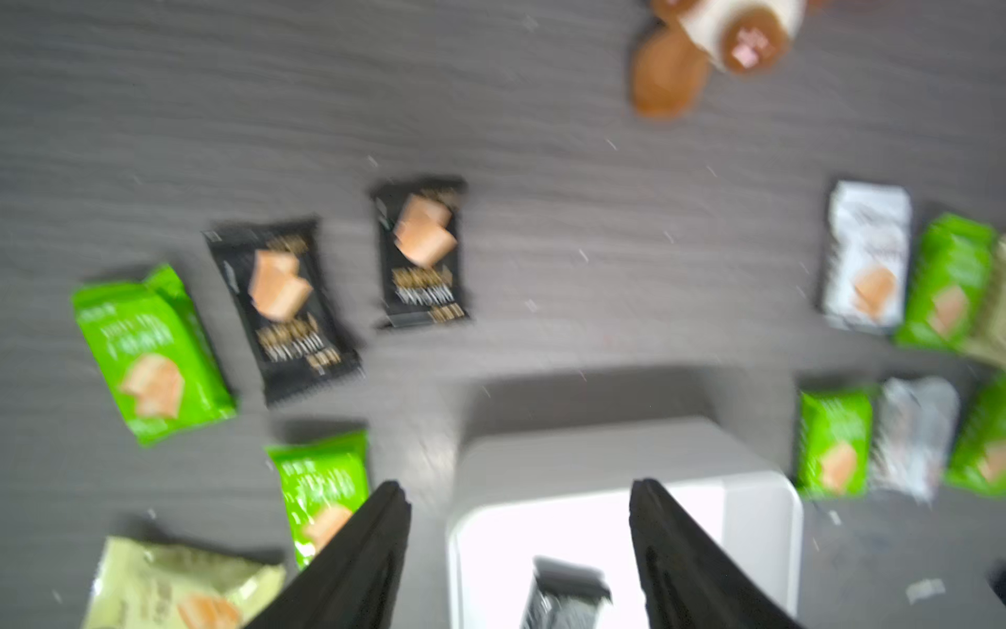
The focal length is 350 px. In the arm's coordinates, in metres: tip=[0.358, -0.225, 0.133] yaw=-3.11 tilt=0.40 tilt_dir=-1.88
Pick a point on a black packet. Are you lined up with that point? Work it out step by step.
Black packet: at (302, 348)
Spot straight below the gripper: (480, 374)
Offset right in the picture ≈ -0.096 m
Offset up in the picture ≈ 0.020 m
Picture right, in the arm's axes = (cos(yaw), sin(yaw)) = (cos(-3.11), sin(-3.11)) = (-1.000, -0.032)
Picture up, in the arm's axes = (-sin(yaw), cos(yaw)) = (0.032, -1.000)
Move = offset right × picture right + offset up × picture up = -0.096 × (-1.000, -0.032) + 0.020 × (0.032, -1.000) = (0.097, -0.017) m
Target = tip + move = (0.358, -0.225) + (0.097, -0.017) = (0.455, -0.242) m
Length of the move = √(0.097² + (-0.017)²) = 0.098 m
Lined up (within 0.02 m)? 0.098 ≥ 0.02, so no
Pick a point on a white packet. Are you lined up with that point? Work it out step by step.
White packet: at (871, 210)
Spot straight below the gripper: (480, 374)
Offset right in the picture ≈ 0.246 m
Offset up in the picture ≈ 0.094 m
Picture right, in the arm's axes = (cos(yaw), sin(yaw)) = (cos(-3.11), sin(-3.11)) = (-1.000, -0.032)
Picture up, in the arm's axes = (-sin(yaw), cos(yaw)) = (0.032, -1.000)
Move = offset right × picture right + offset up × picture up = 0.246 × (-1.000, -0.032) + 0.094 × (0.032, -1.000) = (-0.243, -0.102) m
Target = tip + move = (0.358, -0.225) + (-0.243, -0.102) = (0.115, -0.327) m
Length of the move = √((-0.243)² + (-0.102)²) = 0.264 m
Lined up (within 0.02 m)? 0.264 ≥ 0.02, so no
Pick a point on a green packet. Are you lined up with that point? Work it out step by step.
Green packet: at (138, 320)
Spot straight below the gripper: (480, 374)
Offset right in the picture ≈ -0.174 m
Offset up in the picture ≈ 0.036 m
Picture right, in the arm's axes = (cos(yaw), sin(yaw)) = (cos(-3.11), sin(-3.11)) = (-1.000, -0.032)
Picture up, in the arm's axes = (-sin(yaw), cos(yaw)) = (0.032, -1.000)
Move = offset right × picture right + offset up × picture up = -0.174 × (-1.000, -0.032) + 0.036 × (0.032, -1.000) = (0.175, -0.030) m
Target = tip + move = (0.358, -0.225) + (0.175, -0.030) = (0.533, -0.255) m
Length of the move = √(0.175² + (-0.030)²) = 0.178 m
Lined up (within 0.02 m)? 0.178 ≥ 0.02, so no
